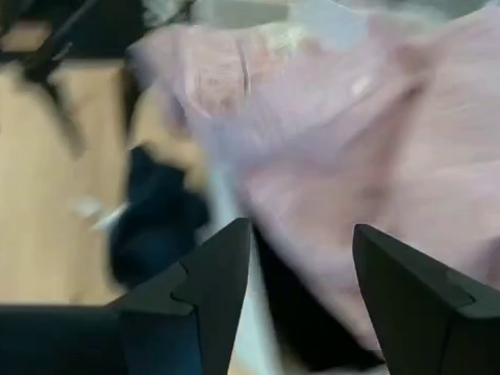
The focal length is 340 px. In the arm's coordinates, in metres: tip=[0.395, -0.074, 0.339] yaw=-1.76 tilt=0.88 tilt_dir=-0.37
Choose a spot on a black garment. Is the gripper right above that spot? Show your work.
Black garment: pixel (166, 214)
Spot straight below the gripper: (215, 335)
Gap right in the picture ≈ -0.074 m
Gap up in the picture ≈ 0.133 m
Picture right, in the arm's axes = (cos(yaw), sin(yaw)) = (cos(-1.76), sin(-1.76)) = (-0.188, -0.982)
Picture up, in the arm's axes = (-sin(yaw), cos(yaw)) = (0.982, -0.188)
Move = gap right × picture right + gap up × picture up = -0.074 × (-0.188, -0.982) + 0.133 × (0.982, -0.188) = (0.145, 0.048) m
New position = tip + move = (0.395, -0.074) + (0.145, 0.048) = (0.540, -0.026) m
Length of the move = √(0.145² + 0.048²) = 0.153 m
Lined up (within 0.02 m)? 0.153 ≥ 0.02, so no
